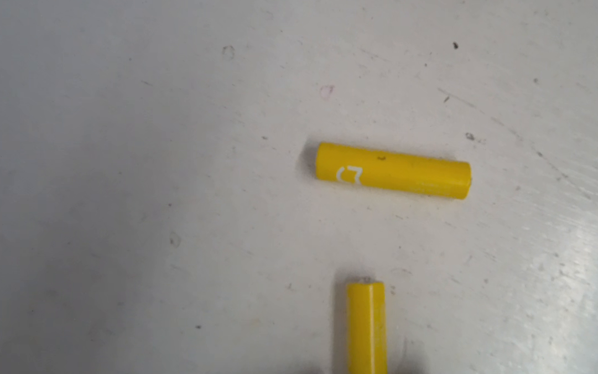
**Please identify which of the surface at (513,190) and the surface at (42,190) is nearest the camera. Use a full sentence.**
Of the surface at (513,190) and the surface at (42,190), the one in front from the camera's view is the surface at (513,190).

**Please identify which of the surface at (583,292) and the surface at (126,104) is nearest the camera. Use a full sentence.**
Of the surface at (583,292) and the surface at (126,104), the one in front from the camera's view is the surface at (583,292).

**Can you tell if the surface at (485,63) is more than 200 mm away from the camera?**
nope

